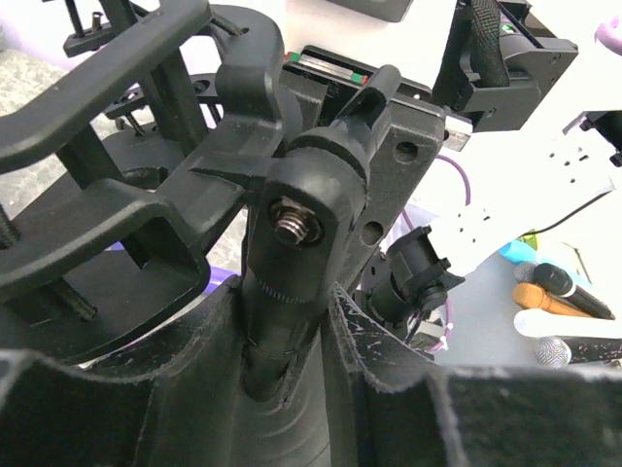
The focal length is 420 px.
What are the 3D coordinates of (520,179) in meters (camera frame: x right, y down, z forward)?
(0.216, -0.056, 0.437)

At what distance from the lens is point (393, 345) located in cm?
8.7

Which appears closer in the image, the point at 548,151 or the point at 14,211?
the point at 548,151

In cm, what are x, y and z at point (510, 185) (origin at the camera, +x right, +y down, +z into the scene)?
(20.9, -5.0, 44.3)

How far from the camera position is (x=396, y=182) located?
15.0cm

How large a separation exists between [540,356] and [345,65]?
2.203 feet

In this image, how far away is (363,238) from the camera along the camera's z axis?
161mm

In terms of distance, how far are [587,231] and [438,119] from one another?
3.092 feet

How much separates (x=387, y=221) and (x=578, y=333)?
2.322 ft

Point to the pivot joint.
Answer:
[303,219]

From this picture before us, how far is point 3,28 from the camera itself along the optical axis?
1.891 ft

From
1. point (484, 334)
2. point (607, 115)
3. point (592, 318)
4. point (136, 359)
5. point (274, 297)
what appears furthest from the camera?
point (592, 318)

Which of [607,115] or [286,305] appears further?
[607,115]

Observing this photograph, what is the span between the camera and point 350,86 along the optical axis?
0.146 metres

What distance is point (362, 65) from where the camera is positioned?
0.511 ft

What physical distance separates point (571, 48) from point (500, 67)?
0.181 ft

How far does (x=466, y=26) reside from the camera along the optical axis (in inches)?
8.69

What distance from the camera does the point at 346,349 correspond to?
8.3cm
